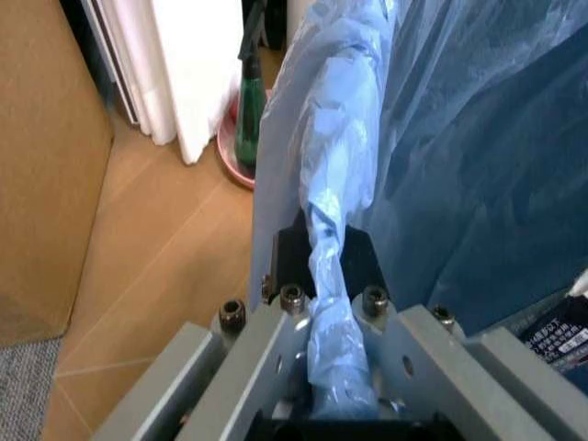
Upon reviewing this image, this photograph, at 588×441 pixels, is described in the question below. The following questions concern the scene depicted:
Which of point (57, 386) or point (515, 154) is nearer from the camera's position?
point (515, 154)

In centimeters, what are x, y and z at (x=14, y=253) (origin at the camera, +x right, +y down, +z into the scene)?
(-33.2, 2.8, 35.3)

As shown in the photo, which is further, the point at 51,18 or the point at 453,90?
the point at 51,18

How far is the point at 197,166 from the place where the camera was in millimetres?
596

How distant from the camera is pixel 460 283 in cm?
22.6

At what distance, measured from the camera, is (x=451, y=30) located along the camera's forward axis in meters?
0.16

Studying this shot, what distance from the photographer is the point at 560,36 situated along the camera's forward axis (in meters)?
0.15

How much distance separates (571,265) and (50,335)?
0.59 metres

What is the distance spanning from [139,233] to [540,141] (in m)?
0.55

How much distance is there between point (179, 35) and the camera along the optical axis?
46.8 cm

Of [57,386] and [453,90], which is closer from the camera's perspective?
[453,90]

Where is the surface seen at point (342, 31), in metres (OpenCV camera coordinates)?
(0.019, -0.052, 0.107)

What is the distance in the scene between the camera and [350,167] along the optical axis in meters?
0.10

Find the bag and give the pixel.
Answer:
(332,276)

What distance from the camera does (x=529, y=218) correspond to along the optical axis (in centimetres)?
19.3

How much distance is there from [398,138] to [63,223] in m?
0.48

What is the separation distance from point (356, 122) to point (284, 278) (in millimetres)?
46

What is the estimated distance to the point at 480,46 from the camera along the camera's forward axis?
166 mm
